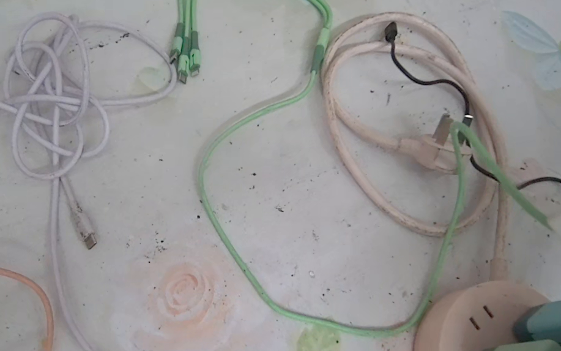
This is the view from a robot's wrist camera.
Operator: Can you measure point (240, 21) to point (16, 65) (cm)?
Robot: The straight-line distance between point (240, 21) and point (16, 65) is 17.7 centimetres.
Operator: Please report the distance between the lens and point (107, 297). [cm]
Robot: The camera sees point (107, 297) at a depth of 24.4 centimetres.
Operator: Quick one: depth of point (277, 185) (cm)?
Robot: Relative to the camera, point (277, 185) sits at a depth of 30.3 centimetres.
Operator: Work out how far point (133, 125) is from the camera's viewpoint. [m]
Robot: The camera is separated from point (133, 125) by 0.298 metres.
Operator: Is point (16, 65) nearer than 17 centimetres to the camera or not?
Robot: no
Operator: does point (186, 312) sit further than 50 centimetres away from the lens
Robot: no
